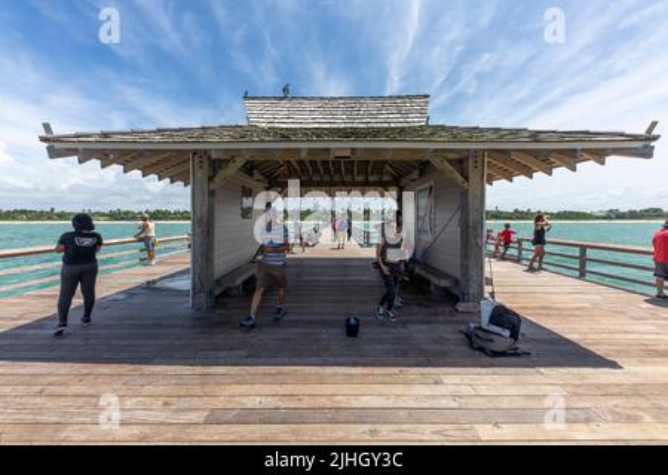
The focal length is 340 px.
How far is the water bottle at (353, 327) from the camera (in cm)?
451.2
